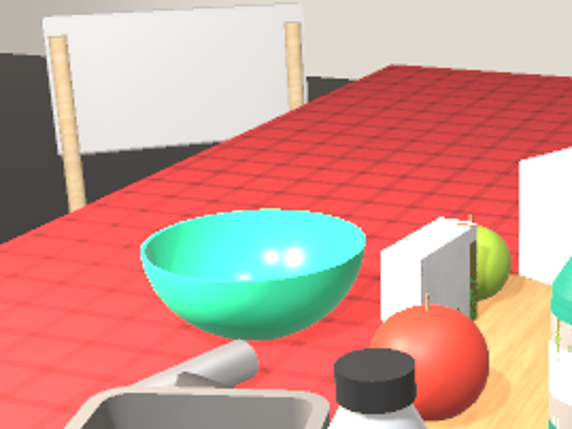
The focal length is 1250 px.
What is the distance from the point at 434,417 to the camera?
28.41 inches

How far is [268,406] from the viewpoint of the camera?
1.998 feet

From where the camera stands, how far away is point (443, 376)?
707mm

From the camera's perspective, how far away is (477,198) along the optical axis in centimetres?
117.2

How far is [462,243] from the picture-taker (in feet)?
2.795

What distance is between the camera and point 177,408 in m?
0.620
